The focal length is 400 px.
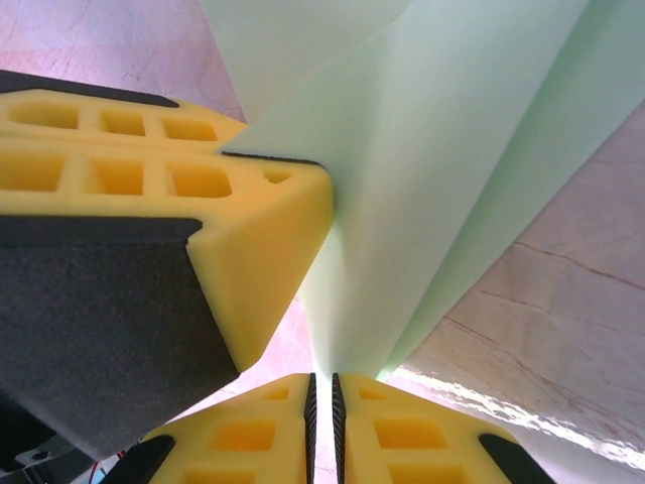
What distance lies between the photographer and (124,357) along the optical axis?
0.059 m

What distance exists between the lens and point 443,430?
0.064 metres

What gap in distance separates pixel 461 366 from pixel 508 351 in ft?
0.040

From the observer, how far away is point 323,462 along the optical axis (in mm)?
147

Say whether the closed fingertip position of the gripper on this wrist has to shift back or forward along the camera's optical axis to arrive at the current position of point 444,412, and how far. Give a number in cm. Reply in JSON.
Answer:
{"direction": "back", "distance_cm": 2.3}

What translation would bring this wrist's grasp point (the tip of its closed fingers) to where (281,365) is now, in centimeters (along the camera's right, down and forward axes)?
(-1.4, 0.8, 4.5)

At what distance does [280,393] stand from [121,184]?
4.9cm

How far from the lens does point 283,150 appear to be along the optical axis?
0.079 m

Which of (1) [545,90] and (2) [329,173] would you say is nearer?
(1) [545,90]

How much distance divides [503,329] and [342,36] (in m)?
0.064

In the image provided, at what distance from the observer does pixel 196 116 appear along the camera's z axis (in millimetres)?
84

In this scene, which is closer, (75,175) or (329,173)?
(75,175)

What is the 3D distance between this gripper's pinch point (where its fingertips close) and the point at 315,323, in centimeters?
2.2

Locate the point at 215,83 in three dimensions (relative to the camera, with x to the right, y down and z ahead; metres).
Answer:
(-0.026, -0.041, 0.102)

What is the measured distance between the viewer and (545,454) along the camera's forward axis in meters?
0.081

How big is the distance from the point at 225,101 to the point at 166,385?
0.230 ft

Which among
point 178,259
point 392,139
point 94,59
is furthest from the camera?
point 94,59

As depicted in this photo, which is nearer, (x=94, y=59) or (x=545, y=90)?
(x=545, y=90)

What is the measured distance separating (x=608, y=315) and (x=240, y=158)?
6.8 centimetres

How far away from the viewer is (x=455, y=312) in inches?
3.23

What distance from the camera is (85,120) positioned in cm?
7.0

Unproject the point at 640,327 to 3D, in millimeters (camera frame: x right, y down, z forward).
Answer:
(50, 13, 60)

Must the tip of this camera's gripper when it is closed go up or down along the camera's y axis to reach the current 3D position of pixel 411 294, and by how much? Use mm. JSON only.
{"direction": "up", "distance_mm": 24}

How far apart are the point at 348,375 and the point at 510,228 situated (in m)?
0.044

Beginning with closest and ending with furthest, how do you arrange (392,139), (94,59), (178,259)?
(178,259) < (392,139) < (94,59)

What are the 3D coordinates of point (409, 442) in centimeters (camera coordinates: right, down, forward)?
(1.6, 3.6, 7.1)

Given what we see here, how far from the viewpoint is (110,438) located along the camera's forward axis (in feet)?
0.230
